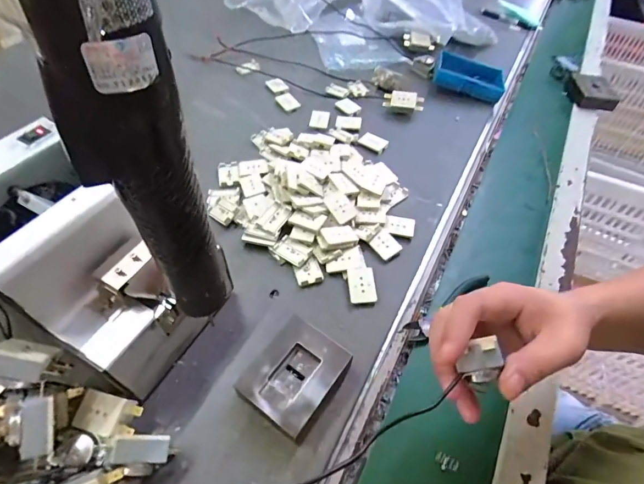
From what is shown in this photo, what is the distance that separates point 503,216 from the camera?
20.12 inches

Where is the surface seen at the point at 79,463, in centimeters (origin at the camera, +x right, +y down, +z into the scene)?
(-17.1, 15.6, 27.7)

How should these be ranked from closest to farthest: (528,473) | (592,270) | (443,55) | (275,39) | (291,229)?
(528,473) → (291,229) → (443,55) → (275,39) → (592,270)

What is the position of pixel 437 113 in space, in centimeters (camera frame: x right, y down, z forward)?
(17.6, -19.6, 57.0)

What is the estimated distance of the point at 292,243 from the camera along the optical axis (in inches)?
16.52

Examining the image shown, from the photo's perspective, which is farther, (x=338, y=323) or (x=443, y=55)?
(x=443, y=55)

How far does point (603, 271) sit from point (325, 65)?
81.9 centimetres

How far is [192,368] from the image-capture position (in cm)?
34.6

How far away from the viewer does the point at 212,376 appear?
1.131 feet

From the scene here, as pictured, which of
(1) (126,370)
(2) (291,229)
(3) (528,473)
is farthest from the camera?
(2) (291,229)

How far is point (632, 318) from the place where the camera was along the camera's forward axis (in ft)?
0.99

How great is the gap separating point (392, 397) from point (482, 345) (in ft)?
0.59

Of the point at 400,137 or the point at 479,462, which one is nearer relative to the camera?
the point at 479,462

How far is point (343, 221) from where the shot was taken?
42.8 centimetres

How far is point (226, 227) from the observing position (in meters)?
0.44

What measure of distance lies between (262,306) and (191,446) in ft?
0.43

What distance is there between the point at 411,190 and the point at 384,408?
25.6cm

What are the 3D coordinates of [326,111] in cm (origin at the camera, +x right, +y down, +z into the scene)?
(0.6, -19.6, 56.5)

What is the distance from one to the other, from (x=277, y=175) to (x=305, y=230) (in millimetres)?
86

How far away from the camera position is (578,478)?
0.34 m

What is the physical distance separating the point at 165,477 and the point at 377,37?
2.291ft

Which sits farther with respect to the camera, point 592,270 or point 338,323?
point 592,270

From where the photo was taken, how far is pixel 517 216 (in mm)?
514
